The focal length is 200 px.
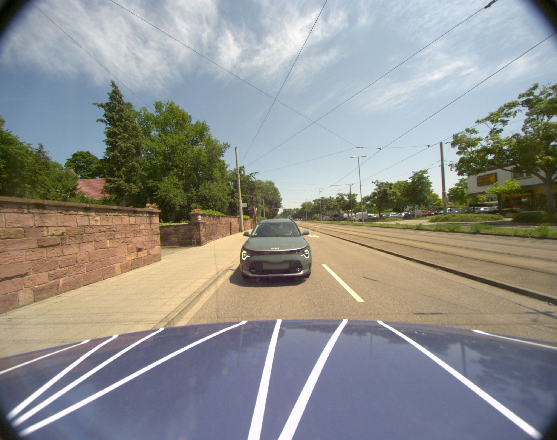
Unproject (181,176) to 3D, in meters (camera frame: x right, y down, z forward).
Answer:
(-16.53, -7.63, 32.86)

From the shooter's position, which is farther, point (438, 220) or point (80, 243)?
point (438, 220)

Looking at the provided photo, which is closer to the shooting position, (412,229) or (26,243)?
(26,243)

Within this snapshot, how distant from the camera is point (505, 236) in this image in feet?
32.1

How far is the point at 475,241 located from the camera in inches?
389

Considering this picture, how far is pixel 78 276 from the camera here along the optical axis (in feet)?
14.8

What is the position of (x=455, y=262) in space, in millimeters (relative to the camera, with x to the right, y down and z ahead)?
(5566, 1284, 6208)

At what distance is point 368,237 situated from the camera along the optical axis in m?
14.1

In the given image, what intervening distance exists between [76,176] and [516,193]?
170 feet

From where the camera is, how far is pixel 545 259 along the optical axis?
594 centimetres

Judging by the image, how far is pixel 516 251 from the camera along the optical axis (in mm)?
7265

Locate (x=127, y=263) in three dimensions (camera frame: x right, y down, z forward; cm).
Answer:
(-461, 124, 591)

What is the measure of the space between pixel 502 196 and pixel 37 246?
42228 mm

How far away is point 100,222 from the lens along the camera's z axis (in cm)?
508

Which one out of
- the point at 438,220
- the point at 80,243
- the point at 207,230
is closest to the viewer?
the point at 80,243

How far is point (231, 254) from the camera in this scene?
31.0 feet

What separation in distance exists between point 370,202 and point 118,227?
45914mm

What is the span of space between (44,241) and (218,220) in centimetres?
1220

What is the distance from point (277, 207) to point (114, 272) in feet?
237

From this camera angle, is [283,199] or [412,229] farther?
[283,199]

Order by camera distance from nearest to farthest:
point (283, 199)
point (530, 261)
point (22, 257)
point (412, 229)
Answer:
point (22, 257) < point (530, 261) < point (412, 229) < point (283, 199)

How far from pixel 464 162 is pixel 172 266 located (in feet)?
81.0

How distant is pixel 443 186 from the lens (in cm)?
2582
